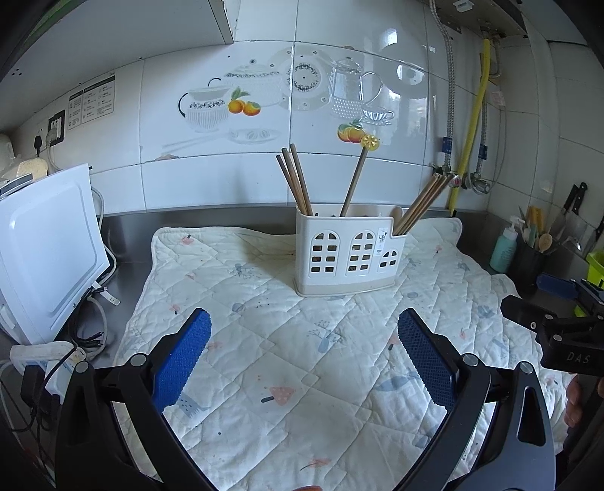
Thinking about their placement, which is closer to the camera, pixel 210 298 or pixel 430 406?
pixel 430 406

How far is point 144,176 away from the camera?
406 mm

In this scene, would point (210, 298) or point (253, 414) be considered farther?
point (210, 298)

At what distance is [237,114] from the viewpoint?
394 millimetres

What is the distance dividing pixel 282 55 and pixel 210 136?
22.2 cm

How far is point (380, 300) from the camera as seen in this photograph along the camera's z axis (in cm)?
38.2

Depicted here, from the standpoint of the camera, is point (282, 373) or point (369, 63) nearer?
point (282, 373)

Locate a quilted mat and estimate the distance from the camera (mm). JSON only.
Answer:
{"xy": [286, 351], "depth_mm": 278}

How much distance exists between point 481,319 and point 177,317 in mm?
518

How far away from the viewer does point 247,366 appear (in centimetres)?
25.0

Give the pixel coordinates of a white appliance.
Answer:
(45,249)

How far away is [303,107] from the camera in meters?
0.410

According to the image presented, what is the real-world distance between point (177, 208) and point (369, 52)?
0.544 metres

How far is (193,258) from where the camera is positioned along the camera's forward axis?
45.2cm

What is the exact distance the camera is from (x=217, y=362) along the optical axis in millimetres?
251

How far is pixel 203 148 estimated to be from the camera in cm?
41.1

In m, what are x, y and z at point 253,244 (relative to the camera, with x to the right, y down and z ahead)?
(-0.105, 0.000, 0.478)

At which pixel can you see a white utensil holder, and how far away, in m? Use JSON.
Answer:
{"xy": [348, 253], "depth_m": 0.362}

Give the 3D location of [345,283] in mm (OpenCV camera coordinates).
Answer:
(71, 67, 390)

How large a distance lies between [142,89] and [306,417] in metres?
0.626
